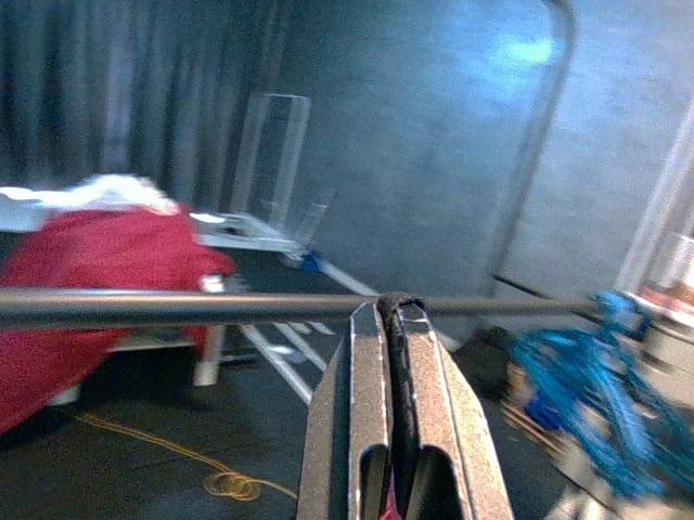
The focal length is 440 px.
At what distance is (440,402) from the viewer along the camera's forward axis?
0.07 m
